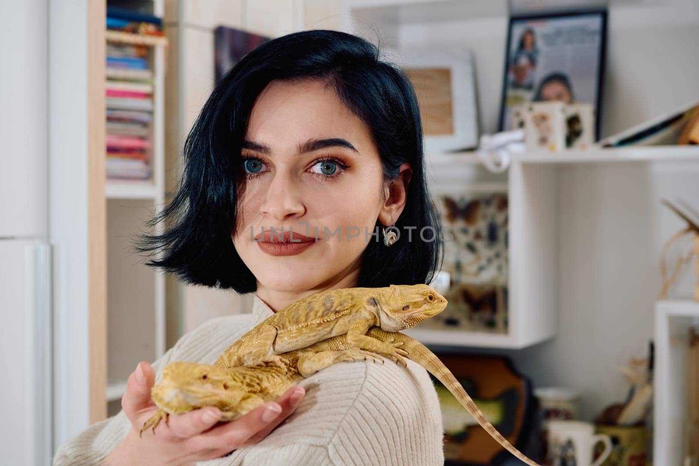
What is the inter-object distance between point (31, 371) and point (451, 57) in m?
1.45

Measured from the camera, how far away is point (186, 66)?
200cm

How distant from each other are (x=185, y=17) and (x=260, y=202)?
1.40 meters

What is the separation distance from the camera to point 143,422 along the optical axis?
67 cm

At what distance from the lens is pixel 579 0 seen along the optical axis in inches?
79.5

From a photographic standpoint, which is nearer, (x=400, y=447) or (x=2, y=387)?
(x=400, y=447)

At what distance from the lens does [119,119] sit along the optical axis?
6.08ft

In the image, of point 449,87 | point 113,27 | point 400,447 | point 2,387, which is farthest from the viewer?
point 449,87

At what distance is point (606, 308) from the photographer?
216 cm

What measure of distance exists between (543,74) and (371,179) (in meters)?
1.51

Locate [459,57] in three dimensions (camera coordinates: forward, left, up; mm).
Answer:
(2226, -328, 523)

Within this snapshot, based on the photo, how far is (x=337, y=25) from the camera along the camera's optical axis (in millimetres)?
2138

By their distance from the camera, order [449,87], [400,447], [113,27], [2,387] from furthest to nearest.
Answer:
1. [449,87]
2. [113,27]
3. [2,387]
4. [400,447]

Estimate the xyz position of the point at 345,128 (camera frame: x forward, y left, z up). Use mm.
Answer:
(744, 4, 104)

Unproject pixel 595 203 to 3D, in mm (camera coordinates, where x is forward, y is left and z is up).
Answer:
(2157, -710, 84)

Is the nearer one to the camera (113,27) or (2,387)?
(2,387)

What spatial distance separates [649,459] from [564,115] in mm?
959

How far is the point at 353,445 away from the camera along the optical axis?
634mm

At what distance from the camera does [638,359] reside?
2.06 metres

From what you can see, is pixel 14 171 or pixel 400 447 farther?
pixel 14 171

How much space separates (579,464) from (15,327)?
1.39 metres

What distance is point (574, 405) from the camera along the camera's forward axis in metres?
2.07

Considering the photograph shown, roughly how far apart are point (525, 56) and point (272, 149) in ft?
5.22
